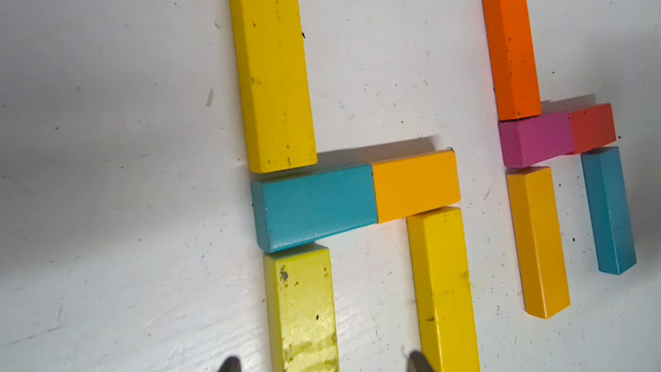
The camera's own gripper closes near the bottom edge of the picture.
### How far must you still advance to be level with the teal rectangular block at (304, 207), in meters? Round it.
That'd be 0.09 meters.

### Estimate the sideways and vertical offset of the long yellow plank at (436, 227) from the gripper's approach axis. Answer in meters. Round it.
Move the gripper 0.06 meters to the right and 0.06 meters down.

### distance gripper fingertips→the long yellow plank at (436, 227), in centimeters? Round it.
approx 15 centimeters

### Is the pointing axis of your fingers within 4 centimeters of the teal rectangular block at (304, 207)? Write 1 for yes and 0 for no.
1

